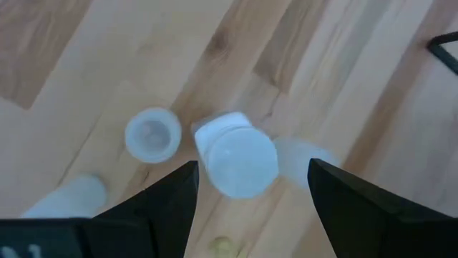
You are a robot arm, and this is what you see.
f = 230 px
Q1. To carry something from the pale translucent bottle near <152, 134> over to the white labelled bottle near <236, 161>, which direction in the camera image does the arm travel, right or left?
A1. right

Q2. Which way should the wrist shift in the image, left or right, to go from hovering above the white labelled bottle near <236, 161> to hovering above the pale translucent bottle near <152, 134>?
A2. left

